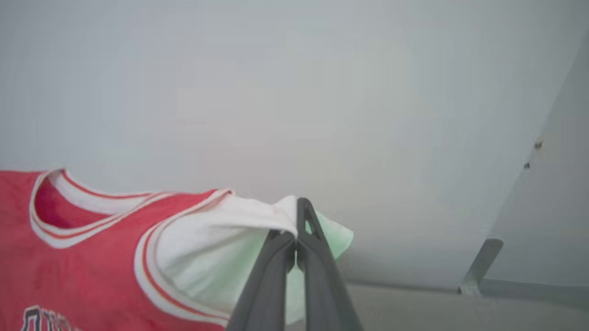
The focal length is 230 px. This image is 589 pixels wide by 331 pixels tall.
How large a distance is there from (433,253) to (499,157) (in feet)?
0.705

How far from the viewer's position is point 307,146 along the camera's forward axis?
0.338 meters

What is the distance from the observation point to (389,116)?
0.961 feet

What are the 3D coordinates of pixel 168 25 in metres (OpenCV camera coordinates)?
(-0.158, -0.177, 0.281)

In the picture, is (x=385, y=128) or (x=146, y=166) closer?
(x=385, y=128)

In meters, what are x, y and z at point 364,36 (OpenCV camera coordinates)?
(0.079, -0.144, 0.251)

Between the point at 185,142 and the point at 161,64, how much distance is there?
12.0 centimetres

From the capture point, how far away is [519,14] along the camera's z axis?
8.48 inches

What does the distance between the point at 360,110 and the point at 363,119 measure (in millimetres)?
14

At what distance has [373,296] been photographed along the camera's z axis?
1.139 ft

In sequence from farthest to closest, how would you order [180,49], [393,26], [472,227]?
[472,227] > [180,49] > [393,26]

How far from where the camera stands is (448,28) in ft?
0.760

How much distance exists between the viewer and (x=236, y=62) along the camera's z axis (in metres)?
0.291

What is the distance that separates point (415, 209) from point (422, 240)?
0.263 ft

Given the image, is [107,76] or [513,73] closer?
[513,73]

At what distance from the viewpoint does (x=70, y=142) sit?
0.415 metres

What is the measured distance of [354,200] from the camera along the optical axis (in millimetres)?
380

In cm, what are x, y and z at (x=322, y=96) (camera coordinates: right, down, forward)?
(3.7, -8.9, 29.4)

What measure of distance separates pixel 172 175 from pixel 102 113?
0.149 metres

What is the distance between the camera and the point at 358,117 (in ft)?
0.987

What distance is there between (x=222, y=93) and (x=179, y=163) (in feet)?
0.535

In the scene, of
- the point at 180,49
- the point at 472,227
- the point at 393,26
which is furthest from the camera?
the point at 472,227

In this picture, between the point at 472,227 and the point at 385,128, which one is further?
the point at 472,227
